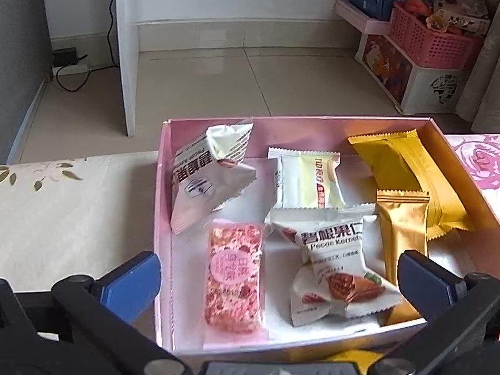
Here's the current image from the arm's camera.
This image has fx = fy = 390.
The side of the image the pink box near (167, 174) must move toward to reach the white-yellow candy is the right.
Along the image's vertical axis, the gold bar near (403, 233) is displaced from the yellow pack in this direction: down.
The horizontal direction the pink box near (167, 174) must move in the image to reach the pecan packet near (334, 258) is right.
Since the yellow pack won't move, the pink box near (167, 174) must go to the right in the image to meet it.
